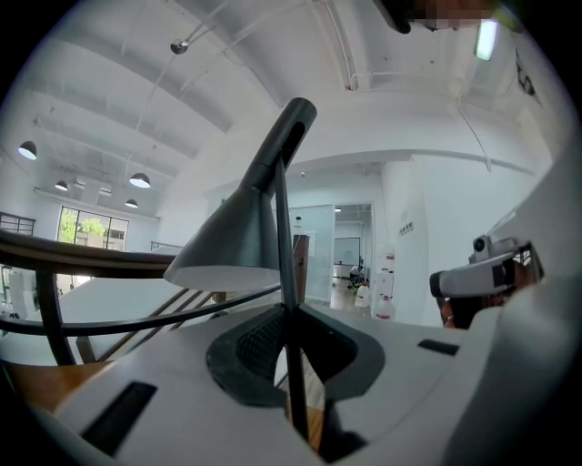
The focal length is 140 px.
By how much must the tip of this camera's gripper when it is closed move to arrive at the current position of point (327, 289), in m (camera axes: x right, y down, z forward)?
(0.923, 1.328, 3.092)

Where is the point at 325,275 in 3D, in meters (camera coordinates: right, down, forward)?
(0.870, 1.028, 3.293)

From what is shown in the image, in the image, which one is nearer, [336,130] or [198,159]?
[336,130]

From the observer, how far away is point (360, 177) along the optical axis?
3.165m

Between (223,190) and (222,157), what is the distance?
78.8 cm

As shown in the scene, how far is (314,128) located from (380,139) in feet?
2.924

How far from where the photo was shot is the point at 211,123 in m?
2.354

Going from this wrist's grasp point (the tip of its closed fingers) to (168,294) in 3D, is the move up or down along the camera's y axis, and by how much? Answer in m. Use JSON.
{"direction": "down", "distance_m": 0.842}

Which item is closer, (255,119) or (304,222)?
(255,119)

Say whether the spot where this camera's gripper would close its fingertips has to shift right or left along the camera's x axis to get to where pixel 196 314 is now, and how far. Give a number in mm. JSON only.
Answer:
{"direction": "left", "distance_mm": 422}

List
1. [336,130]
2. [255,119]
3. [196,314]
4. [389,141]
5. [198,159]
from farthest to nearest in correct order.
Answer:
[198,159], [255,119], [336,130], [389,141], [196,314]

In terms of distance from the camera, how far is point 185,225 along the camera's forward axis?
130.01 inches

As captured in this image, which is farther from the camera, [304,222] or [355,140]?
[304,222]

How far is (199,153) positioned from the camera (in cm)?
336.6

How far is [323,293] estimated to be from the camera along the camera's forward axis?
3236 millimetres

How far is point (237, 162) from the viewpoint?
2244 millimetres

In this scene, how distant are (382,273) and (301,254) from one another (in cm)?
167.2

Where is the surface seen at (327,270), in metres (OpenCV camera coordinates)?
(0.934, 0.910, 3.285)

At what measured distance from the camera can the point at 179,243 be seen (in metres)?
3.363

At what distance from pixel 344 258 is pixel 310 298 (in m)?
1.911

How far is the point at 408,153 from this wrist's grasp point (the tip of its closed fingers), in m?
1.875

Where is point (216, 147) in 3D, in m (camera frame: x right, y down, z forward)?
(-1.819, -2.147, 2.845)

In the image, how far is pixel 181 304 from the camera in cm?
166.8

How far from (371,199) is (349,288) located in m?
3.134

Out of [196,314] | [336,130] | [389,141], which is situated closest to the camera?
[196,314]

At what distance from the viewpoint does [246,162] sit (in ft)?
6.942

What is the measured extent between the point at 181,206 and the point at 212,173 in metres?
2.055
